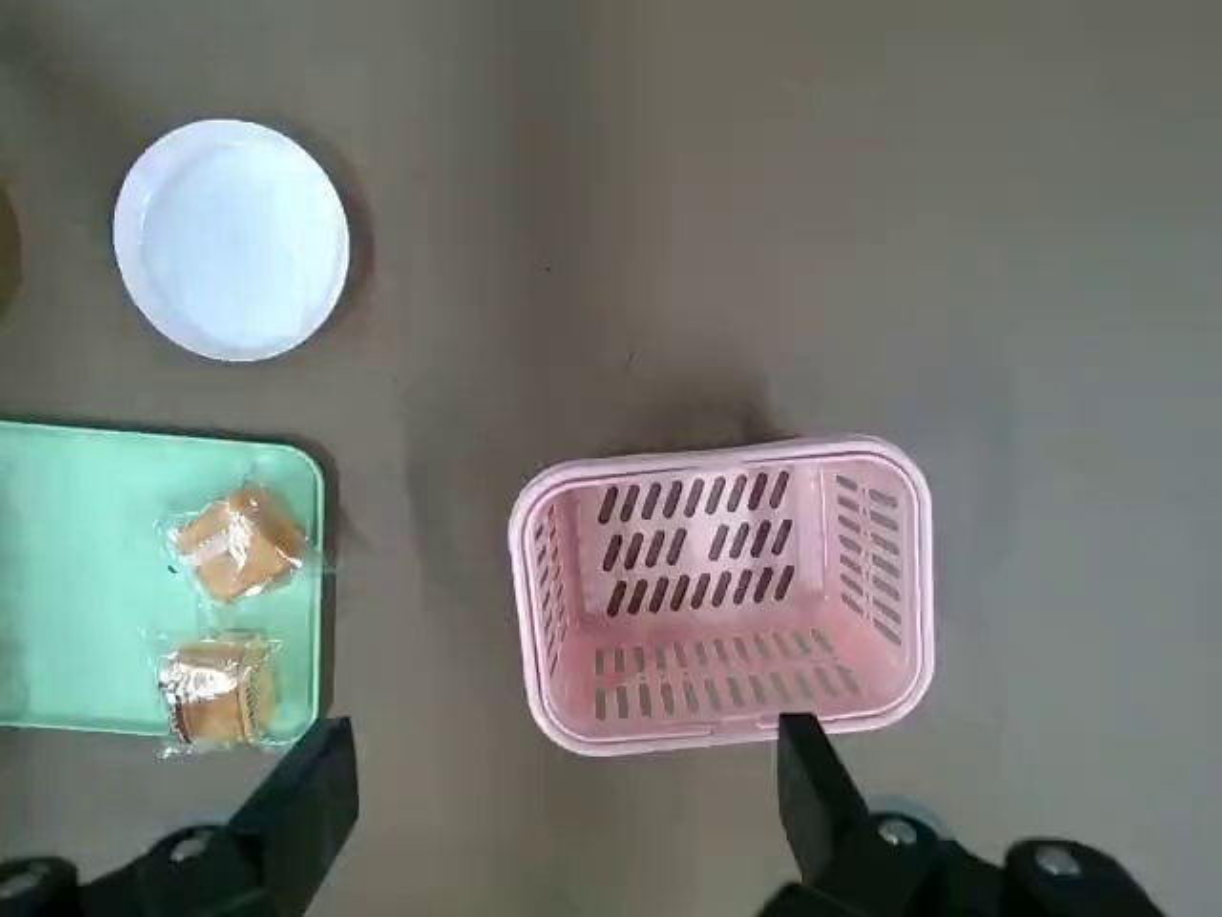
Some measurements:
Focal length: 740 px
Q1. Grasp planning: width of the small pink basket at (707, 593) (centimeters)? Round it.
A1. Best guess: 28 cm.

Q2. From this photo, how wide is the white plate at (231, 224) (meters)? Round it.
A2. Approximately 0.19 m.

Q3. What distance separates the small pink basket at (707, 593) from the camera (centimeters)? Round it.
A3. It's about 64 cm away.

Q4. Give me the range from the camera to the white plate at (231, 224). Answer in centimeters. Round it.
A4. About 59 cm from the camera.

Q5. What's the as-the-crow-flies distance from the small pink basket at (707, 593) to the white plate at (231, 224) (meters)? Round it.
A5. Somewhere around 0.50 m.

